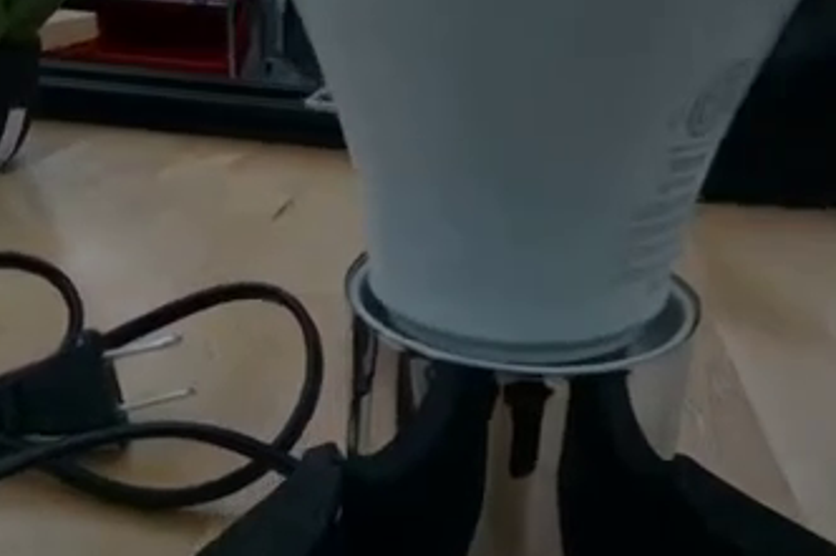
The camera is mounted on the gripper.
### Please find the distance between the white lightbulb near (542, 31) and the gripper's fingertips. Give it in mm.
Around 65 millimeters, I'd say.

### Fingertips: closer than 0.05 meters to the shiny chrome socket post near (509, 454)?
yep

